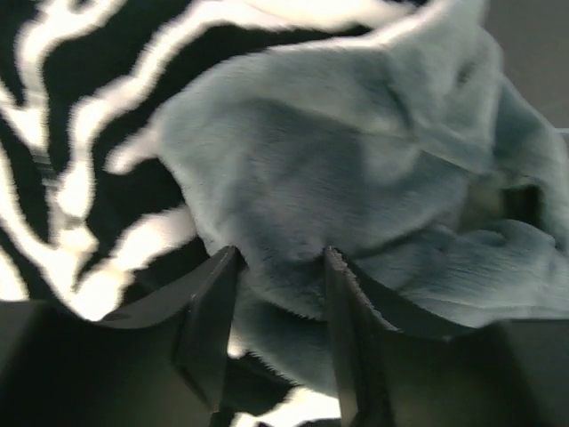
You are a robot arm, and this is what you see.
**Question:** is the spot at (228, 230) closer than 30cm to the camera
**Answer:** Yes.

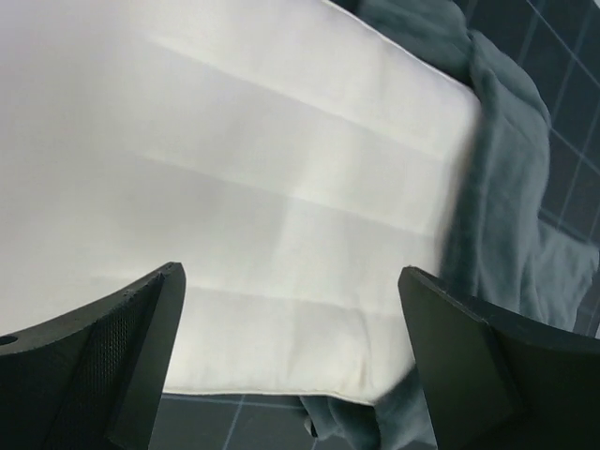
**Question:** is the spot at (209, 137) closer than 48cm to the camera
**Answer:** Yes.

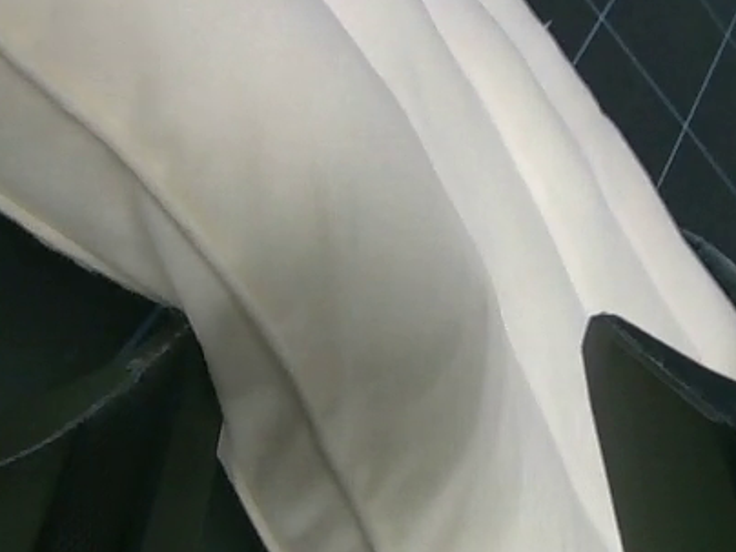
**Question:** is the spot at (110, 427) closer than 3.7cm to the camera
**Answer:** No.

